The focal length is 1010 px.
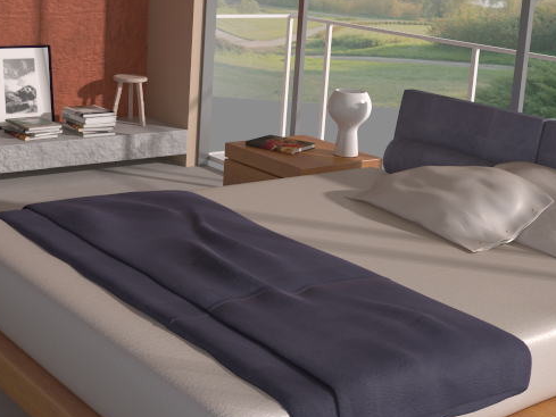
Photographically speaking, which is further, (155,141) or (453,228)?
(155,141)

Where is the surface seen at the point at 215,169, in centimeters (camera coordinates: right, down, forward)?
(-44, -28, 715)

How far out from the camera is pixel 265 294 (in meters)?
3.08

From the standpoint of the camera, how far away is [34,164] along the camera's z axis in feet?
21.0

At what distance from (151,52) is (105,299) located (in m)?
4.53

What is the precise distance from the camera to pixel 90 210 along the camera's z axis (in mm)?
3775

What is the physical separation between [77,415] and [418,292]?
3.78 feet

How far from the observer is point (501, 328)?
3.09 m

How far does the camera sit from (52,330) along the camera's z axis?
303cm

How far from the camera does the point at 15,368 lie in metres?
3.19

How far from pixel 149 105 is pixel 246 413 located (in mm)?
5230

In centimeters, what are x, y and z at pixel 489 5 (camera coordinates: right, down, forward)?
(494, -476, 2346)

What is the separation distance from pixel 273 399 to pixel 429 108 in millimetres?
2637

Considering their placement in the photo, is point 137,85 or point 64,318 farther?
point 137,85

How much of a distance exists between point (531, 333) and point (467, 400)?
0.37 meters

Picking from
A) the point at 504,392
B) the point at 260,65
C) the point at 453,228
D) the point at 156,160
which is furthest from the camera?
the point at 260,65

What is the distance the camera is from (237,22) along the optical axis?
77.5 ft

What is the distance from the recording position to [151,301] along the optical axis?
3.01 meters

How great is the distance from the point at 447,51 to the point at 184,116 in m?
17.6

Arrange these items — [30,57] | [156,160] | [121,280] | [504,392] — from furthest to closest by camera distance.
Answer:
[156,160]
[30,57]
[121,280]
[504,392]

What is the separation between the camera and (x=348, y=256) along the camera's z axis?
11.9ft

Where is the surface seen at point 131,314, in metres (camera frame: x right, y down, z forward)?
(-0.43, 0.31, 2.98)
